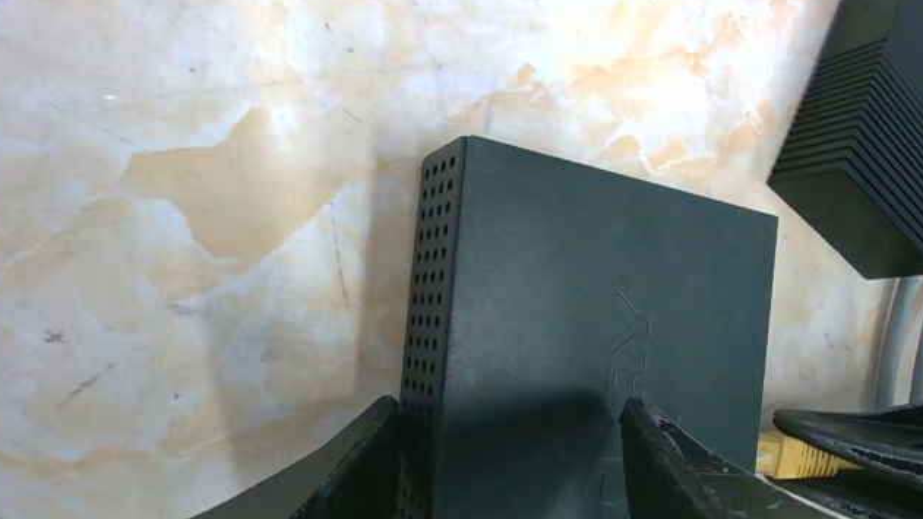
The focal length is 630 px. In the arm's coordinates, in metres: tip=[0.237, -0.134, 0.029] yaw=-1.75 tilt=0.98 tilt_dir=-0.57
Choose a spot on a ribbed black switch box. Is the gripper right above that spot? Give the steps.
Ribbed black switch box: pixel (878, 149)
Going straight down, the gripper lands at: (516, 415)
Error right in the picture ≈ 0.124 m
Error up in the picture ≈ 0.077 m
Picture right, in the arm's axes = (cos(yaw), sin(yaw)) = (cos(-1.75), sin(-1.75)) = (-0.178, -0.984)
Picture up, in the arm's axes = (-sin(yaw), cos(yaw)) = (0.984, -0.178)
Move = error right × picture right + error up × picture up = 0.124 × (-0.178, -0.984) + 0.077 × (0.984, -0.178) = (0.054, -0.136) m
Target = tip + move = (0.237, -0.134) + (0.054, -0.136) = (0.291, -0.270) m
Distance to move = √(0.054² + (-0.136)²) = 0.146 m
Lined up (within 0.02 m)? 0.146 ≥ 0.02, so no
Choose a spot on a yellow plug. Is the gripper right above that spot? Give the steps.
Yellow plug: pixel (787, 458)
Going straight down, the gripper lands at: (516, 415)
Error right in the picture ≈ 0.099 m
Error up in the picture ≈ -0.020 m
Picture right, in the arm's axes = (cos(yaw), sin(yaw)) = (cos(-1.75), sin(-1.75)) = (-0.178, -0.984)
Picture up, in the arm's axes = (-sin(yaw), cos(yaw)) = (0.984, -0.178)
Move = error right × picture right + error up × picture up = 0.099 × (-0.178, -0.984) + (-0.020) × (0.984, -0.178) = (-0.037, -0.094) m
Target = tip + move = (0.237, -0.134) + (-0.037, -0.094) = (0.200, -0.228) m
Distance to move = √((-0.037)² + (-0.094)²) = 0.101 m
Lined up (within 0.02 m)? 0.101 ≥ 0.02, so no
